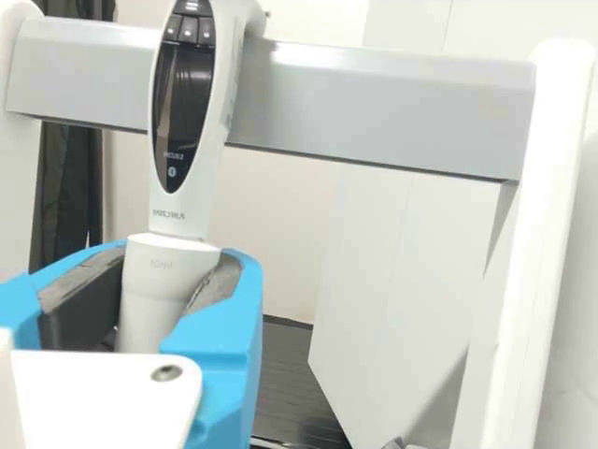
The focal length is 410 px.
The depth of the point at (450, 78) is 17.4 centimeters.
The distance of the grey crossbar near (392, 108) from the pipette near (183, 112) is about 10.0 centimeters.
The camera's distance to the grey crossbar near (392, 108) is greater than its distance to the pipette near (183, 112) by 6.7 centimeters.
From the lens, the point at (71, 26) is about 20.5 centimeters away.
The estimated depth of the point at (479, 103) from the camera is 17.3 centimeters.
